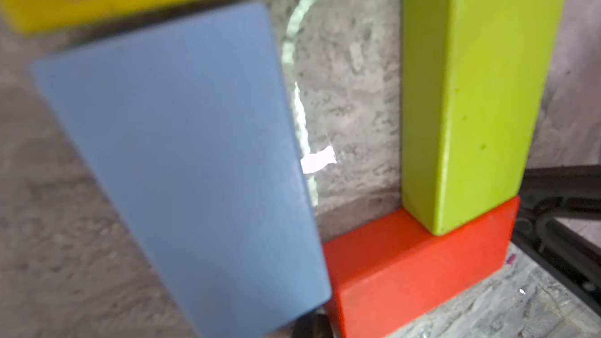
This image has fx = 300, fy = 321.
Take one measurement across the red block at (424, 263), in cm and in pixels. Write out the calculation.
Real span ≈ 3.3 cm
Opposite edges: (394, 211), (447, 301)
Span in the image = √((447 - 394)² + (301 - 211)²) = 104 px
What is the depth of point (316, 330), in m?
0.085
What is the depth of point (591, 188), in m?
0.084
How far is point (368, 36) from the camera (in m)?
0.064
